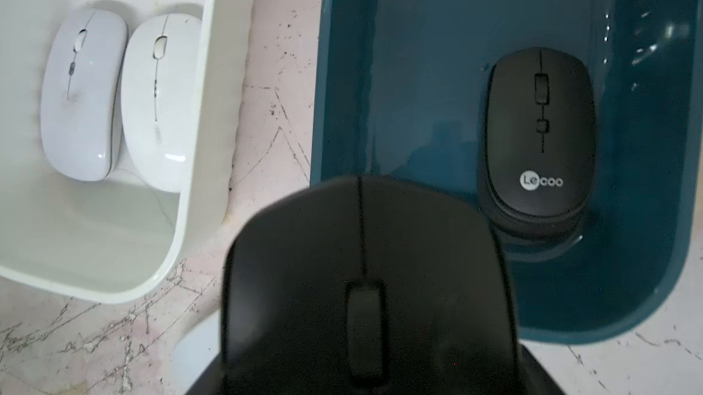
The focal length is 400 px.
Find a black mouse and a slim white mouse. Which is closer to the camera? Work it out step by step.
Black mouse: pixel (537, 146), depth ≈ 20.6 cm
Slim white mouse: pixel (81, 134), depth ≈ 26.8 cm
Depths: 20.6 < 26.8
Closer: black mouse
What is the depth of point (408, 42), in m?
0.247
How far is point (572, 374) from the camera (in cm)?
23.4
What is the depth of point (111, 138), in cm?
27.0
